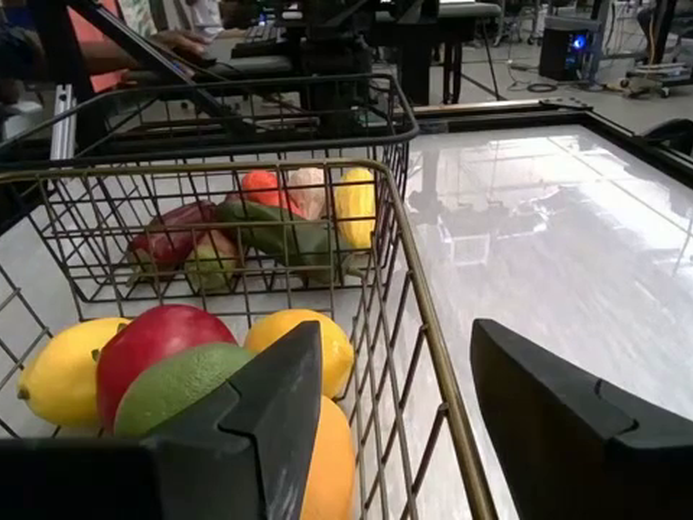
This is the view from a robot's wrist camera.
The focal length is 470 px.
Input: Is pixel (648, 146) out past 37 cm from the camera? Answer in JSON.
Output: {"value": true}
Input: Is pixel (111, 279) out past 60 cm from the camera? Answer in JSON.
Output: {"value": false}
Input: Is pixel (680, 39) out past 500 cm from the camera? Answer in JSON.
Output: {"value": false}
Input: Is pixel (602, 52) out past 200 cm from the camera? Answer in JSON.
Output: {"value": true}
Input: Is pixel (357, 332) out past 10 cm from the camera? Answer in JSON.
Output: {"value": true}
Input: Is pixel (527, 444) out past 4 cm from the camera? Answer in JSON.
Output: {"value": true}
